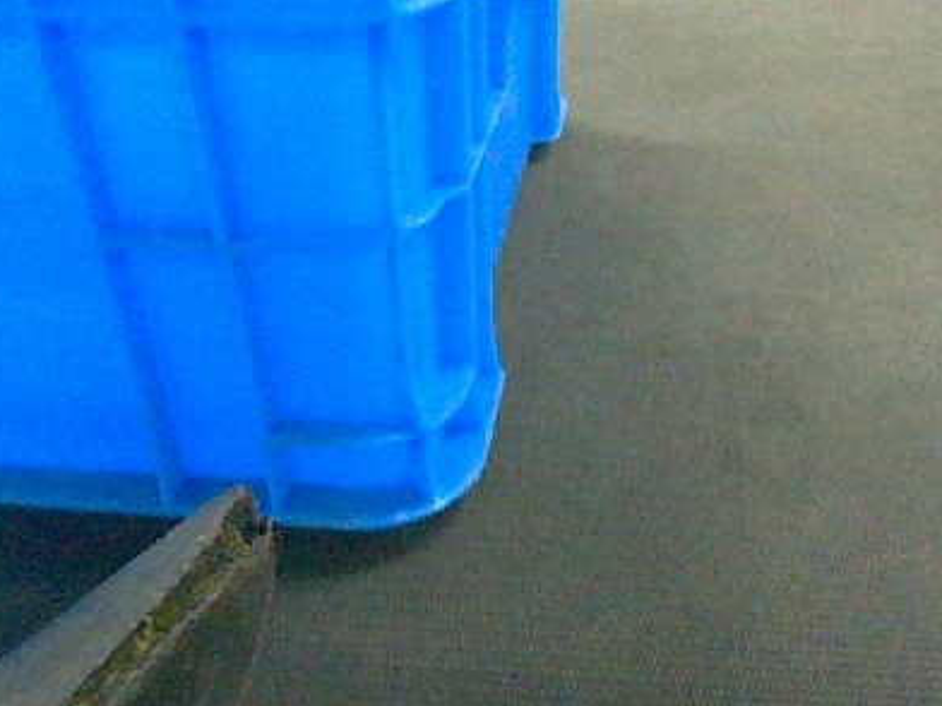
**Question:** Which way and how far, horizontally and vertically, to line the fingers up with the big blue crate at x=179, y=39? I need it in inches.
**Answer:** Needs 3.4 inches to the left and 0.9 inches up to point at the big blue crate at x=179, y=39.

